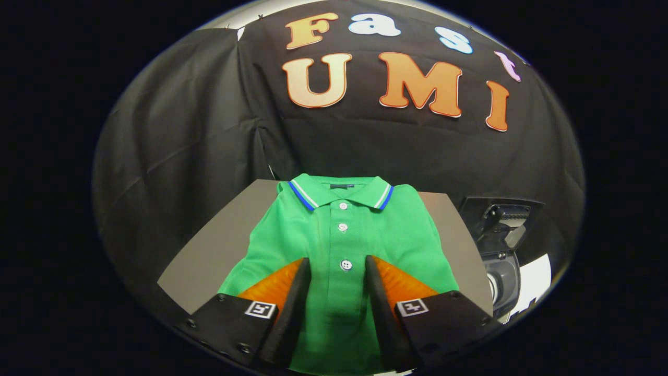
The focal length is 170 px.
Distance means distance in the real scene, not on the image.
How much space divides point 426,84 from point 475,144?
400 mm

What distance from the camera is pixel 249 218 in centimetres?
22.7

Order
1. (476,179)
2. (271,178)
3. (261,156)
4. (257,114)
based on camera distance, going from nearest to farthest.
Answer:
(476,179)
(257,114)
(261,156)
(271,178)

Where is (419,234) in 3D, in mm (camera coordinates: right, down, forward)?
(87, 49, 164)

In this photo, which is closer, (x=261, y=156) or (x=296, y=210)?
(x=296, y=210)

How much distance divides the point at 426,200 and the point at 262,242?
25.5 cm

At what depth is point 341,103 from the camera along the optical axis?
0.680 metres

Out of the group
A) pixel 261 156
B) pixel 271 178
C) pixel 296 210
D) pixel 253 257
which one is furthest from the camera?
pixel 271 178

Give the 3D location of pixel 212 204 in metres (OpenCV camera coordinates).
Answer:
(-0.656, 0.056, 0.718)

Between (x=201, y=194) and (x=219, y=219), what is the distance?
0.656 metres

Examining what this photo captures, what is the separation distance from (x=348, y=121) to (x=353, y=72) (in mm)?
282

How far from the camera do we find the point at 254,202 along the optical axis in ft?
0.860

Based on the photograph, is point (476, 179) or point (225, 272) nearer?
point (225, 272)

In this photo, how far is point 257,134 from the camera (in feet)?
2.782

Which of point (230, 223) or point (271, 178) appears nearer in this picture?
point (230, 223)

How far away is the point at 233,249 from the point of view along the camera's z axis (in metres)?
0.173

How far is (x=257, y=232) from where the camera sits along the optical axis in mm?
171

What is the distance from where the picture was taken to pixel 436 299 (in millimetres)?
60

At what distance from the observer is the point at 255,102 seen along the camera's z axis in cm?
74.4

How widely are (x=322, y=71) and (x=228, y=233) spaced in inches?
32.34

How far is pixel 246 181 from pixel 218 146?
0.289 meters

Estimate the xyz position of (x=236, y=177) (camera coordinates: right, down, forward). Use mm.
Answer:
(-557, -108, 812)

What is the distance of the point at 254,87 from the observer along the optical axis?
68.8 cm
